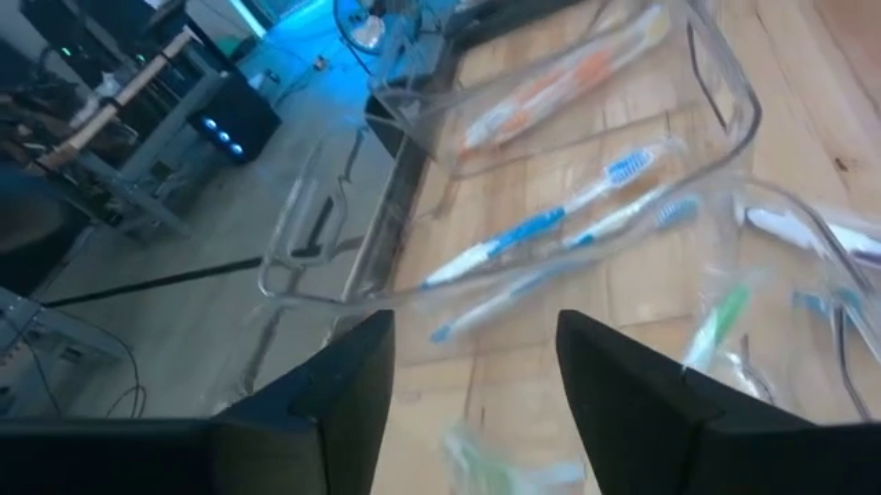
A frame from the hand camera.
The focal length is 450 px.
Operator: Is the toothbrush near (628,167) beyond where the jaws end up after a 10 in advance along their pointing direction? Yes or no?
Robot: No
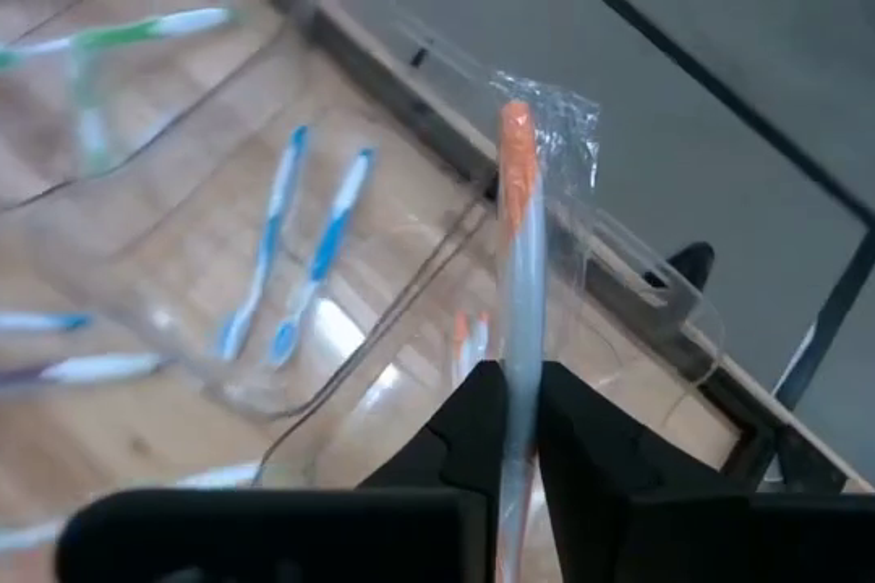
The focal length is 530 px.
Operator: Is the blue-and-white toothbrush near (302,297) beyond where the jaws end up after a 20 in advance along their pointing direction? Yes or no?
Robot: No
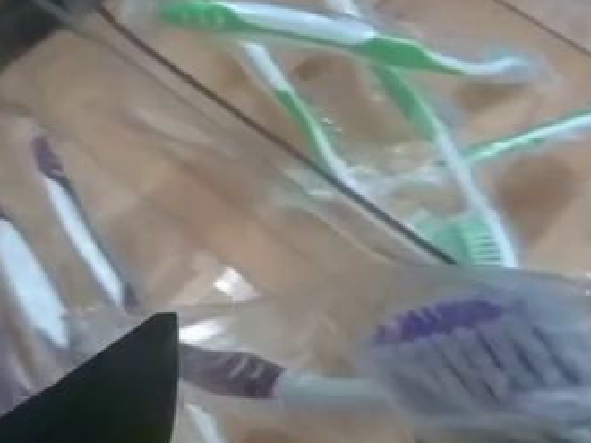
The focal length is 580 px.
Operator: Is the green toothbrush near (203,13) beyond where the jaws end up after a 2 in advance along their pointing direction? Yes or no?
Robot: Yes
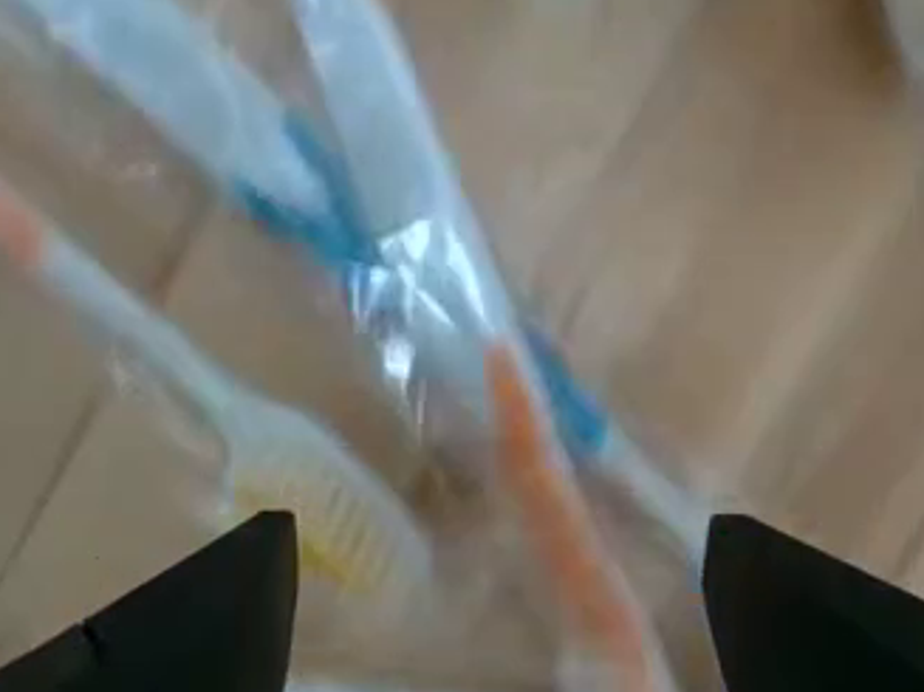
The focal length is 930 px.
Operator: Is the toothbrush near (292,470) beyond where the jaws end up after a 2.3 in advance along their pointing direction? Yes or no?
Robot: No
